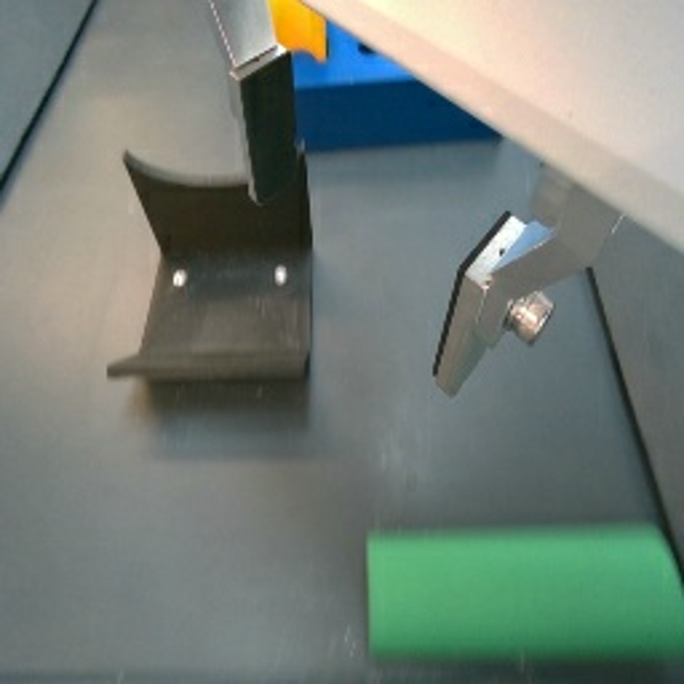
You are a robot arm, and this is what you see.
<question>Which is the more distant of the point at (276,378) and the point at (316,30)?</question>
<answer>The point at (316,30).</answer>
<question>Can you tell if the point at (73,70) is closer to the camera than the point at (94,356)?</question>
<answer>Nope.</answer>
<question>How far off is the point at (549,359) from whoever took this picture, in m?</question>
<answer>0.284 metres.</answer>
